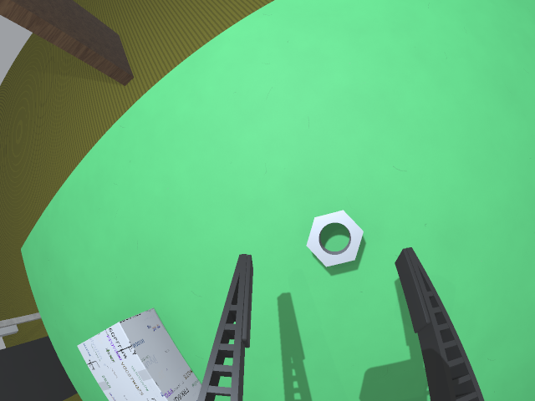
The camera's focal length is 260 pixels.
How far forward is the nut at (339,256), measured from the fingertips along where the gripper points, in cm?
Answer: 1.7
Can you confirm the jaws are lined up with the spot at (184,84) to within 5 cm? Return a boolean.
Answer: false
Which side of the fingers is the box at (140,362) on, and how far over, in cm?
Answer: 12.9 left
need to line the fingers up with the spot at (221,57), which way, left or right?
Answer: left
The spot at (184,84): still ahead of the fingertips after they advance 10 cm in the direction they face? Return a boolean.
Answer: true
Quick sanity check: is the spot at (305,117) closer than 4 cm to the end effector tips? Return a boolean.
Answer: false
